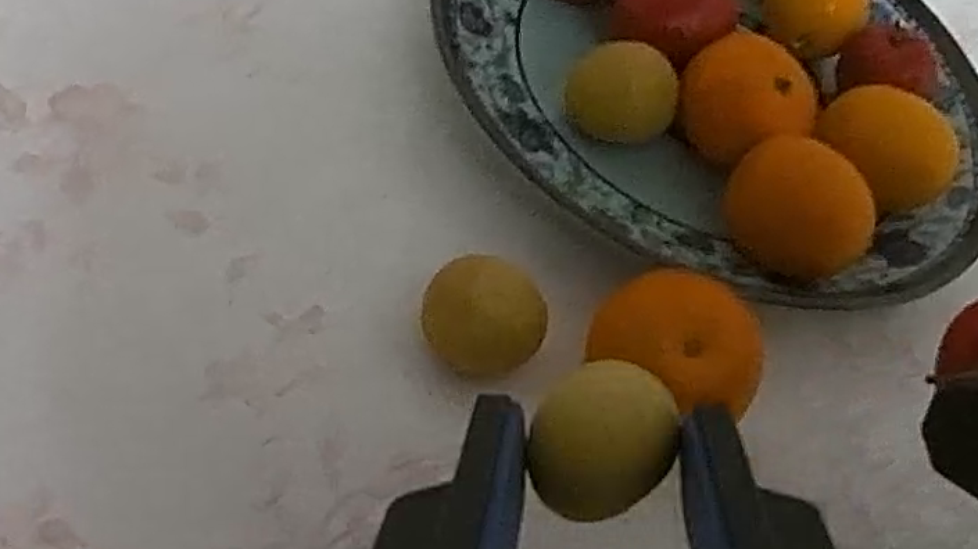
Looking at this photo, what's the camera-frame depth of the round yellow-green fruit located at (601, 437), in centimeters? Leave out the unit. 11.6
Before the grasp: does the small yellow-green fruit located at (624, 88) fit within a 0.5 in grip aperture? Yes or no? no
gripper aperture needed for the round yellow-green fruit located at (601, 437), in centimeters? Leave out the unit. 2.4
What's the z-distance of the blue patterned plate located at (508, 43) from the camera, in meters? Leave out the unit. 0.225
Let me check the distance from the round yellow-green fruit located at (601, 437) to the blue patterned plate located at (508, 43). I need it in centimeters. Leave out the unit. 13.5
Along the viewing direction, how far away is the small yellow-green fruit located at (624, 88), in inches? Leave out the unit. 8.0
